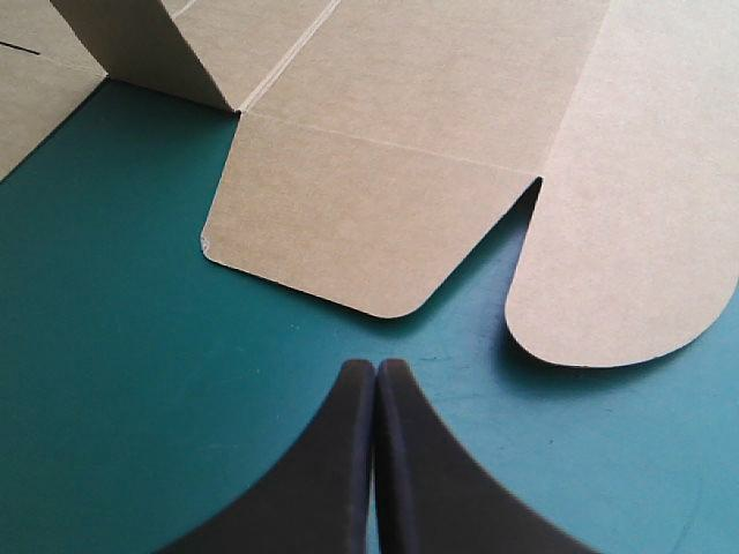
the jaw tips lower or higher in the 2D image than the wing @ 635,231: lower
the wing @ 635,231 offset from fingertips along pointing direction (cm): 16
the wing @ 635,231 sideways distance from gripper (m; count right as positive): 0.13
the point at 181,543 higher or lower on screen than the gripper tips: lower
